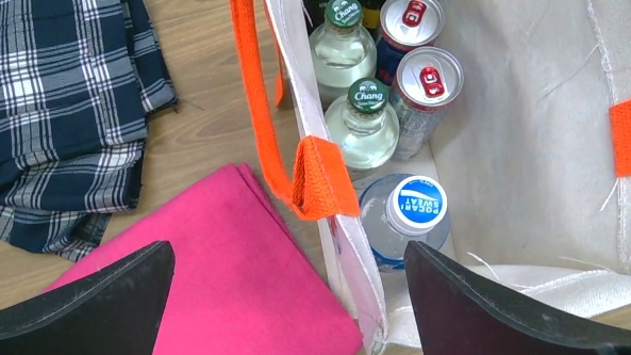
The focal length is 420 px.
side offset from the fingertips to the Pocari Sweat bottle seen at column 402, row 205 - right: 2.3 inches
TCP to the Pocari Sweat bottle seen at column 402, row 205 along tool axis - 2.4 inches
lateral correction for the plaid shirt seen at column 71, row 77 - left: 9.4 inches
approach-axis distance from the fingertips to the bag seen at column 544, row 13 - 6.7 inches
fingertip distance (the green-capped Chang bottle seen at column 362, row 122) - 6.7 inches
